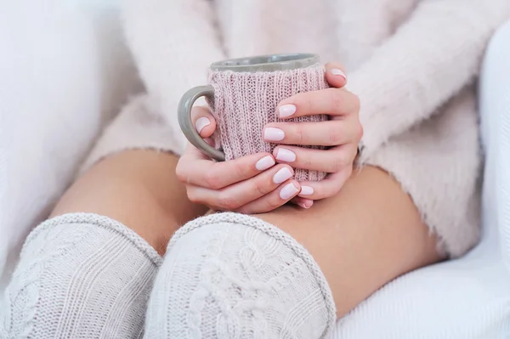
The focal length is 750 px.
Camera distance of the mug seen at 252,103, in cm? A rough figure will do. 56
